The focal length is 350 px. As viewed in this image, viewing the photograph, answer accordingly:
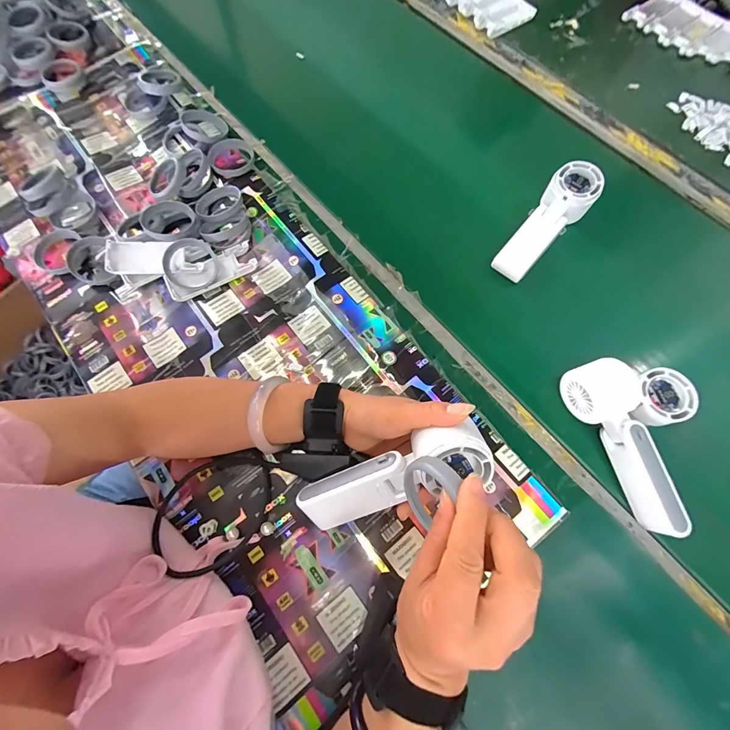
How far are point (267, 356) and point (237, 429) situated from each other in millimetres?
102

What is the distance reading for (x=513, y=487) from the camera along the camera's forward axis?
35.1 centimetres

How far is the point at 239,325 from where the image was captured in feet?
1.35

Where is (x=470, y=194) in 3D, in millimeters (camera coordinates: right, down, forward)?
(362, -585, 1208)

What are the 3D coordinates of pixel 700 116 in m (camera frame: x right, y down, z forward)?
(0.475, -0.351, 0.499)

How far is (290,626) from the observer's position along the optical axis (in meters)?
0.31

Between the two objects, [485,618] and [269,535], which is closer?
[485,618]

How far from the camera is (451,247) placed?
1410mm

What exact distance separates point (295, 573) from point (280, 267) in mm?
332

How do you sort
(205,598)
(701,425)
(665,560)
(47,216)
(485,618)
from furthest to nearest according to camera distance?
(701,425) > (47,216) > (665,560) > (205,598) > (485,618)

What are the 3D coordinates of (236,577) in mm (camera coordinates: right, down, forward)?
(-118, 196, 325)

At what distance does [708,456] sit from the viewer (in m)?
0.57

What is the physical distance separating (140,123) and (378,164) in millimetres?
894

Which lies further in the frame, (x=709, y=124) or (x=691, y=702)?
(x=709, y=124)

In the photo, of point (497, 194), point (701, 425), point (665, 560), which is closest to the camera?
point (665, 560)

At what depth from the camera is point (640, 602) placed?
315 mm

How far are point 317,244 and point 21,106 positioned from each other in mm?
551

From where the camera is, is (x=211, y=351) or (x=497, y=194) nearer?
(x=211, y=351)

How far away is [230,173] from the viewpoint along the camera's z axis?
468 millimetres

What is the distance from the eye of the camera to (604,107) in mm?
522

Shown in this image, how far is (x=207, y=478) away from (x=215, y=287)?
0.22m

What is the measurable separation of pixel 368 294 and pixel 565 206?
0.27 meters

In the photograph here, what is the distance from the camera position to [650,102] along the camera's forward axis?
52.3 centimetres
